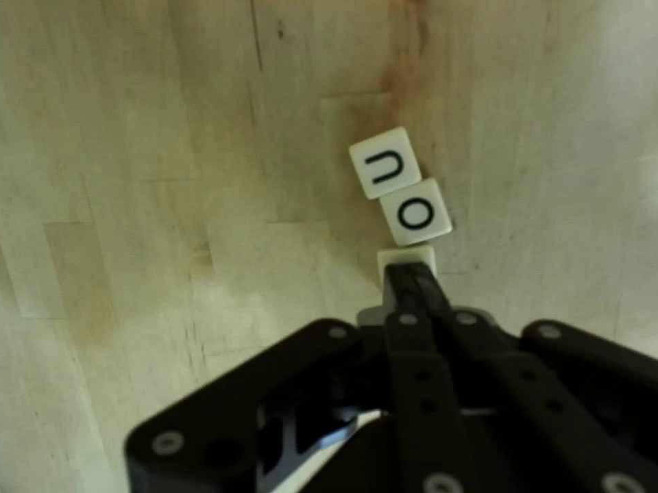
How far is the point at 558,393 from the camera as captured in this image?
0.306 feet

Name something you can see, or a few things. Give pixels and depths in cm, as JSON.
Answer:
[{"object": "half-hid tile", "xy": [405, 253], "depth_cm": 16.9}, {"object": "table", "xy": [77, 171], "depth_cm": 18.6}]

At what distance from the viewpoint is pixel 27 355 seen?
0.221 metres

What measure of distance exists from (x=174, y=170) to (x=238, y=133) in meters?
0.028

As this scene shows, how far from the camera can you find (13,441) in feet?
0.793

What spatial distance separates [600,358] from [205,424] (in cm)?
8.5

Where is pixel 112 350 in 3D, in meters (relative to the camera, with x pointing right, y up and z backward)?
(-0.092, -0.044, -0.211)

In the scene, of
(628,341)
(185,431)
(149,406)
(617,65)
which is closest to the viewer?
(185,431)

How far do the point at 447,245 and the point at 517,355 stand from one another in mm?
68

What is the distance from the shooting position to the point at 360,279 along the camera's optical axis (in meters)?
0.180

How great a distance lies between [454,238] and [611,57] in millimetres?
67

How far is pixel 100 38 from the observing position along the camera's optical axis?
16.7cm

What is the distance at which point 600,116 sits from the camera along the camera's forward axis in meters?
0.149

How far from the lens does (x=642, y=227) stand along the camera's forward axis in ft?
0.513

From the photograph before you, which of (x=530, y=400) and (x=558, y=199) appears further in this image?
(x=558, y=199)

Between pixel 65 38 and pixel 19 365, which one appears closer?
pixel 65 38

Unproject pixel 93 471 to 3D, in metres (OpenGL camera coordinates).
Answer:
(-0.113, -0.108, -0.237)

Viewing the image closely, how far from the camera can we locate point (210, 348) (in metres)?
0.202
